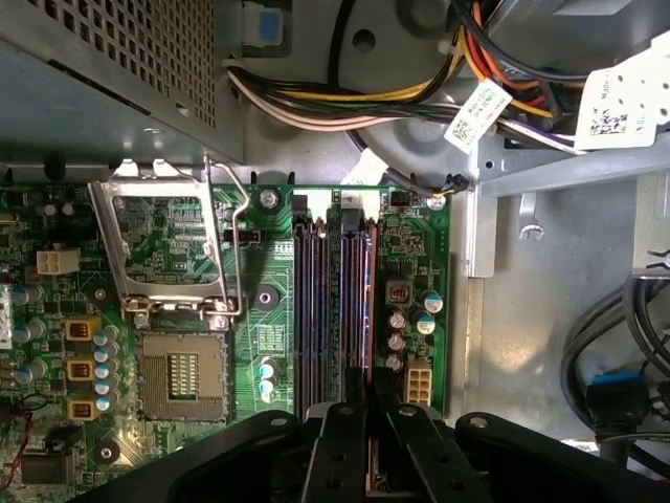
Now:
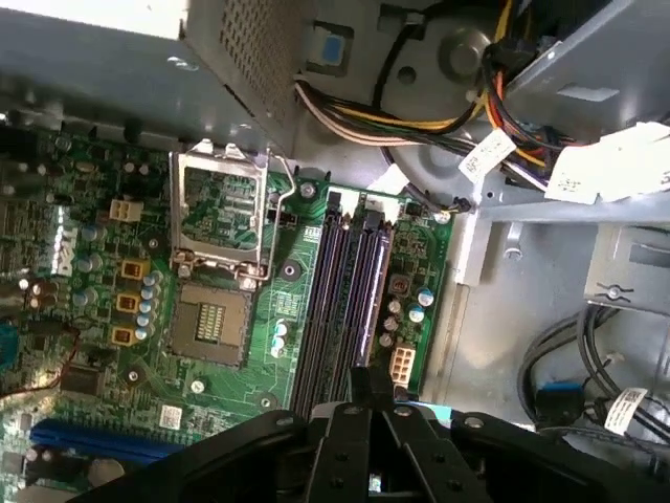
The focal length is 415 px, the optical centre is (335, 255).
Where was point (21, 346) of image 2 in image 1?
out of view
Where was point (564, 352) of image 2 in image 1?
[613, 337]
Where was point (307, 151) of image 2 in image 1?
[262, 152]
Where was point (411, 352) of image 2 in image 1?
[428, 371]
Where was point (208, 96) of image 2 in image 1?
[55, 91]
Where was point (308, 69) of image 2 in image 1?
[244, 55]
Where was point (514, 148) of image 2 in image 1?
[509, 100]
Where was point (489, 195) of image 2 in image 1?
[488, 165]
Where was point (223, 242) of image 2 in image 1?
[181, 278]
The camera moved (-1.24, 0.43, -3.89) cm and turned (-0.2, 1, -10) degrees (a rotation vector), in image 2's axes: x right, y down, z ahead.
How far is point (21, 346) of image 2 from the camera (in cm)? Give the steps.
In image 1: out of view, so can't triangulate
Estimated depth ≈ 22.9 cm
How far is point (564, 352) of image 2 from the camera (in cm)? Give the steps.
In image 1: (613, 337)
Lens distortion: small
Without the rotation = (613, 337) rotated by (0.2, -1, 10) degrees = (584, 380)
Disparity in y = 380 - 352 = 28 px
Pixels from centre = 380 - 255 = 125 px
Depth = (focal length * move down - pixels from centre * move ahead) / disparity = (415 * 0.43 - 125 * (-3.89)) / 28 = (178.45 - (-486.25)) / 28 = 664.7 / 28 = 23.7 cm
